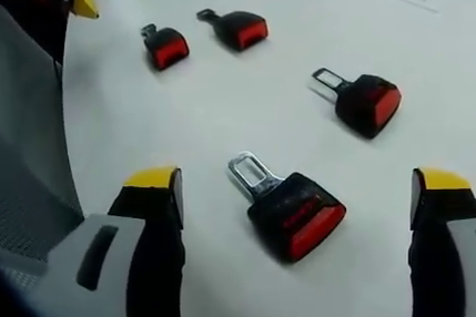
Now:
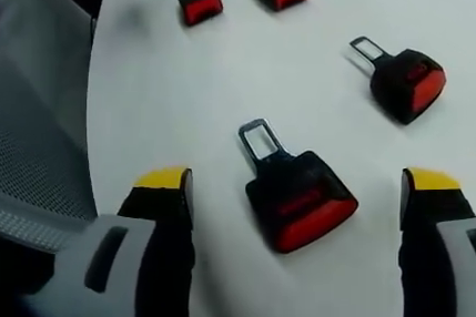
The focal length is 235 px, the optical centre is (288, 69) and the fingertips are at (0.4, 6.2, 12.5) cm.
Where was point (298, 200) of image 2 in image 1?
[296, 213]
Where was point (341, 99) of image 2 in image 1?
[311, 125]
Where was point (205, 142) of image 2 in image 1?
[199, 179]
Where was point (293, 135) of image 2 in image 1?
[277, 163]
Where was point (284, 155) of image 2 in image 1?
[273, 180]
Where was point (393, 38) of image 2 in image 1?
[349, 65]
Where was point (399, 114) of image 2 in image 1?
[364, 131]
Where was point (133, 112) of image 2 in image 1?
[120, 158]
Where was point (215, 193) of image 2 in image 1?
[220, 228]
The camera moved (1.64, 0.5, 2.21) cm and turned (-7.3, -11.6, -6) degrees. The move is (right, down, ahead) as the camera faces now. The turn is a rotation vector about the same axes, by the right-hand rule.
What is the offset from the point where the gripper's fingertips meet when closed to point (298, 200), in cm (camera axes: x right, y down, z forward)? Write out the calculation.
In image 1: (296, 213)
Lens distortion: too large to triangulate
Estimated depth: about 10.4 cm
Right of the camera: about 0.5 cm
Down from the camera: about 6.5 cm
From the fingertips = (right, down, depth) - fingertips = (0.5, 6.5, 10.4) - (0.4, 6.2, 12.5) = (0.1, 0.3, -2.1) cm
Is that point where the fingertips would close? yes
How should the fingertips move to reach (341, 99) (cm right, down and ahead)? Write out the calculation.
In image 1: (311, 125)
Lens distortion: small
Corrected for the turn = (311, 125) rotated by (7.3, 11.6, 6) degrees = (355, 100)
Shift in x = 355 - 341 = 14 px
Pixels from centre = 355 - 288 = 67 px
Depth = (focal length * move right - pixels from centre * move ahead) / shift = (235 * 1.64 - 67 * 2.21) / 14 = (385.4 - 148.07) / 14 = 237.33 / 14 = 17.0 cm
Right of the camera = (x - centre x) * depth / focal length = (341 - 288) * 17.0 / 235 = 3.8 cm
Down from the camera = (y - centre y) * depth / focal length = (99 - 69) * 17.0 / 235 = 2.2 cm
From the fingertips = (right, down, depth) - fingertips = (3.8, 2.2, 17.0) - (0.4, 6.2, 12.5) = (3.4, -4.0, 4.5) cm
Is that point where the fingertips would close? no
